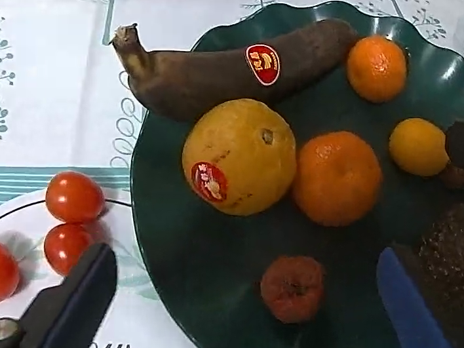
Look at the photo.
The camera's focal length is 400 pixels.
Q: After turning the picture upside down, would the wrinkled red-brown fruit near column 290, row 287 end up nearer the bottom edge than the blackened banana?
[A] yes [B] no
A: B
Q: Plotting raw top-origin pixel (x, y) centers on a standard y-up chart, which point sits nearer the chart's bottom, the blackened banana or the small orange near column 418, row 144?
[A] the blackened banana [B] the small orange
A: A
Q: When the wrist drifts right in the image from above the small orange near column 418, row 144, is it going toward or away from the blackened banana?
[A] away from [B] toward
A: A
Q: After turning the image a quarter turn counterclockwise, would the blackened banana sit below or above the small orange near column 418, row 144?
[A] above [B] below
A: B
